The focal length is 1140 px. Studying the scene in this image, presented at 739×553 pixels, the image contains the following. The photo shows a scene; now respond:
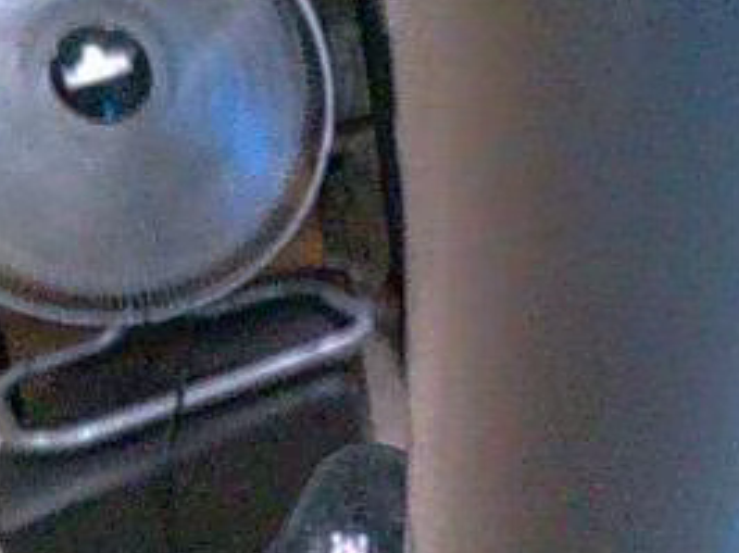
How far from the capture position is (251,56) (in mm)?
1055

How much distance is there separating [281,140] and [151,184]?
12.5cm

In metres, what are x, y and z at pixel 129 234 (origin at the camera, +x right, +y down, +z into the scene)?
(-0.208, -0.034, 1.013)

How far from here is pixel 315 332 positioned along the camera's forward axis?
1.14 meters

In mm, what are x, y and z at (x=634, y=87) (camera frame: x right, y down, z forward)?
(13, -9, 57)

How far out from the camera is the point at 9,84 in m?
0.98

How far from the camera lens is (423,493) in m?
0.06

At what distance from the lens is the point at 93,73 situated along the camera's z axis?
99.2 centimetres

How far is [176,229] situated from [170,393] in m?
0.15

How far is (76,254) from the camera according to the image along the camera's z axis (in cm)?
99.9

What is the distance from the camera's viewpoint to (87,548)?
948 millimetres

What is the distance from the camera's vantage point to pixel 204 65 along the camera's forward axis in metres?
1.04

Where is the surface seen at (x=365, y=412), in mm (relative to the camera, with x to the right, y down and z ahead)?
(-3, 133, 1092)

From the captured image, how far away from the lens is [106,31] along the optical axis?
1.01m
